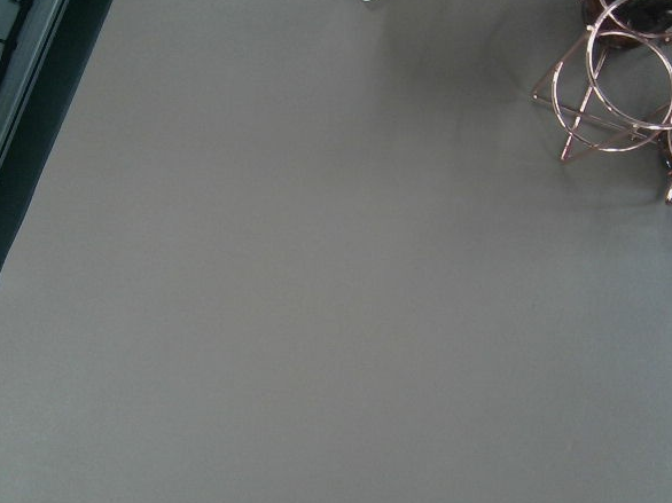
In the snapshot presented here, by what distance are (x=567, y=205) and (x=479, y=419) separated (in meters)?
0.194

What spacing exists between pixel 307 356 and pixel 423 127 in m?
0.220

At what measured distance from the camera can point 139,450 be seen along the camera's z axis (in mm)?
443

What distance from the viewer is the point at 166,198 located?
1.515 ft

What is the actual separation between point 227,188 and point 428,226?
175mm

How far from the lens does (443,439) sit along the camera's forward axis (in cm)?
43.7

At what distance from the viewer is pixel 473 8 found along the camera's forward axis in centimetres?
47.2

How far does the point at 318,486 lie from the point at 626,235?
0.332 m

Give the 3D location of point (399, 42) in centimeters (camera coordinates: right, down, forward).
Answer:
(5.5, -18.2, 47.1)

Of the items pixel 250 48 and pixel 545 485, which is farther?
pixel 250 48

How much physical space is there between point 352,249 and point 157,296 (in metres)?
0.172

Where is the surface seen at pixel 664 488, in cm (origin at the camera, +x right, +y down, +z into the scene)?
(26.6, 19.2, 43.0)

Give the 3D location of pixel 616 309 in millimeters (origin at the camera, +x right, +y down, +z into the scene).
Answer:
(232, 49, 445)

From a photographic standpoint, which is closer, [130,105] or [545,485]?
[545,485]

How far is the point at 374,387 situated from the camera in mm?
443

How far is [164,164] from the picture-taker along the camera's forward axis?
1.525ft

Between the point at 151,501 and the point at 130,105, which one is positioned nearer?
the point at 151,501

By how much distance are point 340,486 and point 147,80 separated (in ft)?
1.268

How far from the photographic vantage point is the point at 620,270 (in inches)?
17.65

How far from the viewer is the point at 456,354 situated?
17.47 inches

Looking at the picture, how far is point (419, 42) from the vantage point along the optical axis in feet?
1.544
